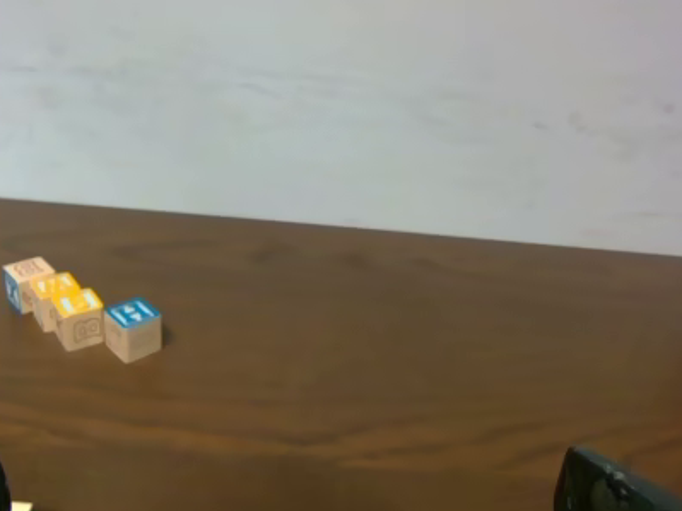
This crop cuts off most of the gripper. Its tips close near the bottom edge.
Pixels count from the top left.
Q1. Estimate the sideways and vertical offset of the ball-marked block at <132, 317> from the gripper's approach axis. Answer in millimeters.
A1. You'd move 96 millimeters left and 100 millimeters down.

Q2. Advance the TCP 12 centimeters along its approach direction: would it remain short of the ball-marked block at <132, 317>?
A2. yes

